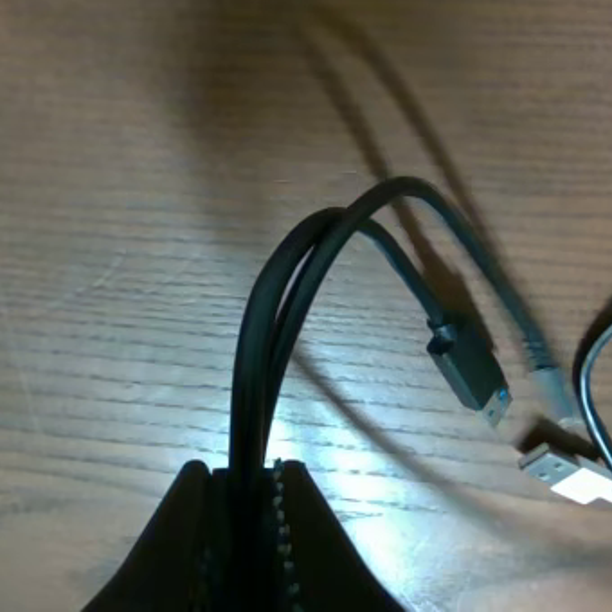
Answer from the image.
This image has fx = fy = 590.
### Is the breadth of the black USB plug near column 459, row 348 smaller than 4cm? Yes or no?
Yes

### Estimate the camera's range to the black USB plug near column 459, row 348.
17.2cm

